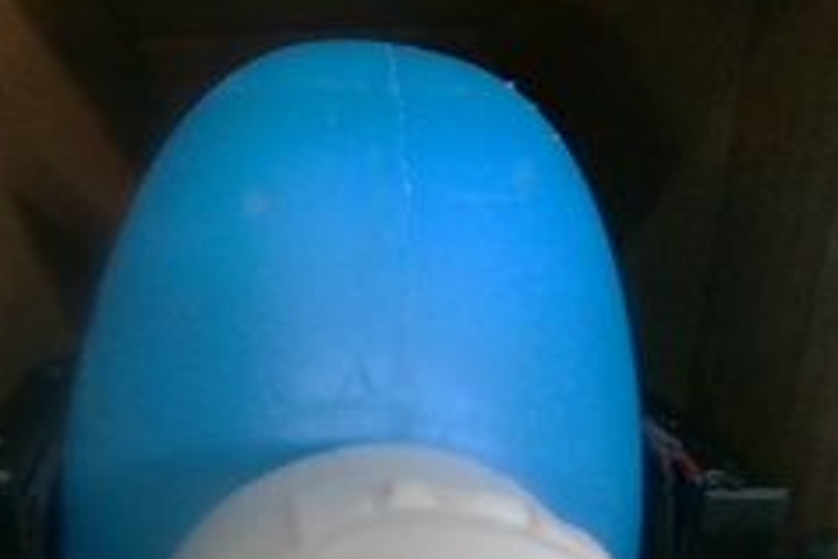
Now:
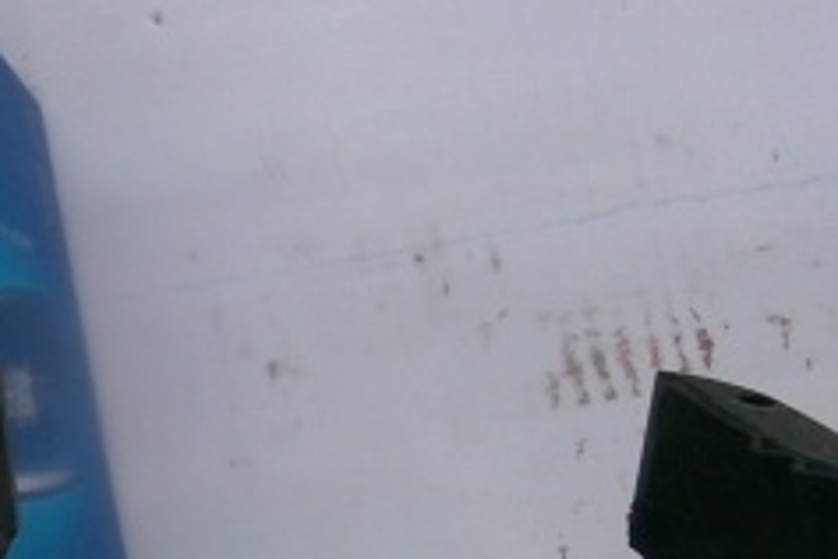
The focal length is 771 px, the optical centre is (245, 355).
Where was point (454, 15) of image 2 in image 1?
out of view
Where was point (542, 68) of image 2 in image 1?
out of view
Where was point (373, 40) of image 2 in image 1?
out of view
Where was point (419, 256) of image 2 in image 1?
out of view
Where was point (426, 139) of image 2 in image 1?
out of view
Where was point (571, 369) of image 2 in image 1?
out of view
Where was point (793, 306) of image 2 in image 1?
out of view
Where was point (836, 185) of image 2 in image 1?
out of view
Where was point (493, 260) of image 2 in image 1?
out of view
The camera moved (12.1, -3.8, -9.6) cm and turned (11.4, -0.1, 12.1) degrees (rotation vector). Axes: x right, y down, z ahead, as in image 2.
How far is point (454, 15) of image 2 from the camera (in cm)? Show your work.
In image 1: out of view, so can't triangulate
Depth ≈ 32.2 cm
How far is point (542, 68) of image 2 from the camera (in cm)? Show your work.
In image 1: out of view, so can't triangulate
Depth ≈ 32.1 cm
